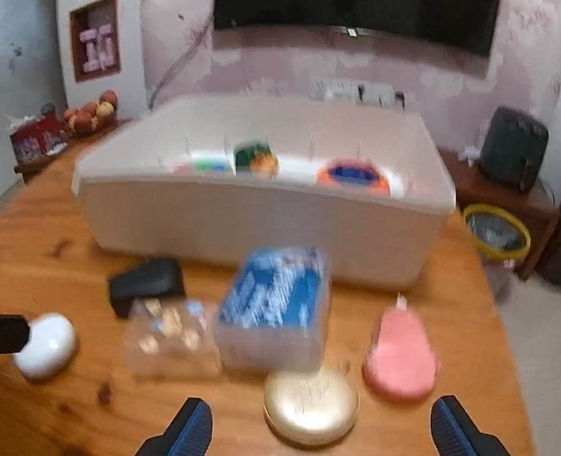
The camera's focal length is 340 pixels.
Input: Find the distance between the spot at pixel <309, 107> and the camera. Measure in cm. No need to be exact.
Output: 41 centimetres
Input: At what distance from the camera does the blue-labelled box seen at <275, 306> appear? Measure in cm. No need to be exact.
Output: 18 centimetres
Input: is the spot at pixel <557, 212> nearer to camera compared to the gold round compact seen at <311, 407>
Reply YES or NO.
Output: NO
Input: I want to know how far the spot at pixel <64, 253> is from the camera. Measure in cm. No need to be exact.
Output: 30 centimetres
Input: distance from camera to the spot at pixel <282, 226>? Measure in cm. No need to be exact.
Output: 24 centimetres
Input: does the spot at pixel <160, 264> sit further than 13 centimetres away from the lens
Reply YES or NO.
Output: YES
